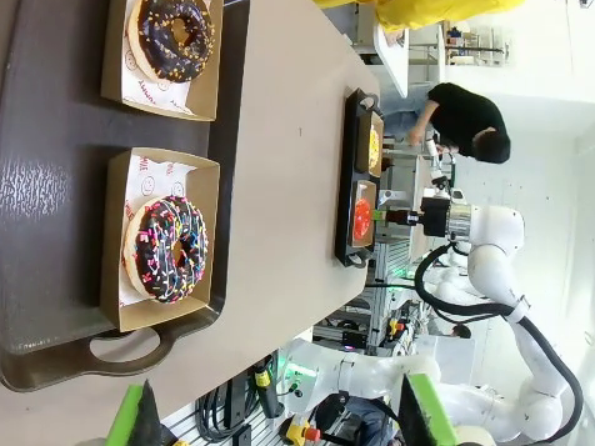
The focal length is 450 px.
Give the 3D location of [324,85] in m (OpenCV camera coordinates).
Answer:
(0.051, -0.255, 0.812)

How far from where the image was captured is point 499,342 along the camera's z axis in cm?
384.6

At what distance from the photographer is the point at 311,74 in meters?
0.748

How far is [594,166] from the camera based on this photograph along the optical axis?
160.13 inches

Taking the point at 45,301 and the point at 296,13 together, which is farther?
the point at 296,13

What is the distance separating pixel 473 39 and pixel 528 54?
0.640 meters

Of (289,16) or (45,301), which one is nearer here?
(45,301)

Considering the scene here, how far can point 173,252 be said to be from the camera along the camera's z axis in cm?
37.2

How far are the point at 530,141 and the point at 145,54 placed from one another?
16.156ft

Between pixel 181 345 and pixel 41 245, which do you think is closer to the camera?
pixel 41 245

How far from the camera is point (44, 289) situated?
29.3cm

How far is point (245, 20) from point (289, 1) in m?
0.209

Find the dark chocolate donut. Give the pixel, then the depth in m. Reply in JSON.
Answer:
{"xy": [171, 30], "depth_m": 0.346}

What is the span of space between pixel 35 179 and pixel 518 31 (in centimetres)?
519.0

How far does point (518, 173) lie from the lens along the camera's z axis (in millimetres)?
4538

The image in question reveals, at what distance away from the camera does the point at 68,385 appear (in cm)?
31.9

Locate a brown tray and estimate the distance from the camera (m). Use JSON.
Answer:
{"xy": [48, 185], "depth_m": 0.290}

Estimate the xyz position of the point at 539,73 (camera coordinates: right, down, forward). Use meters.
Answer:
(2.600, -1.629, 4.211)

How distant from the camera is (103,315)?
13.88 inches
